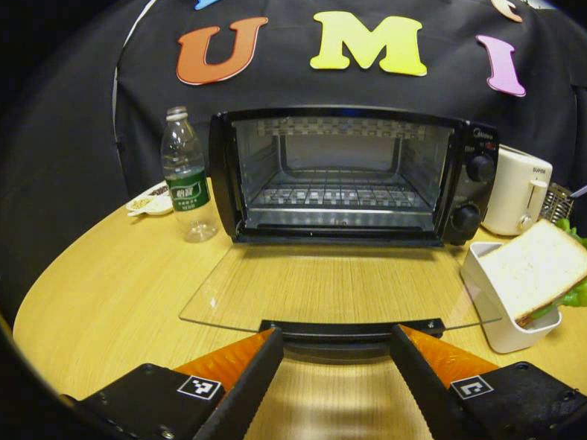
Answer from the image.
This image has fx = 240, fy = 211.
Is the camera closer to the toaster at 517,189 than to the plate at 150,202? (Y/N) Y
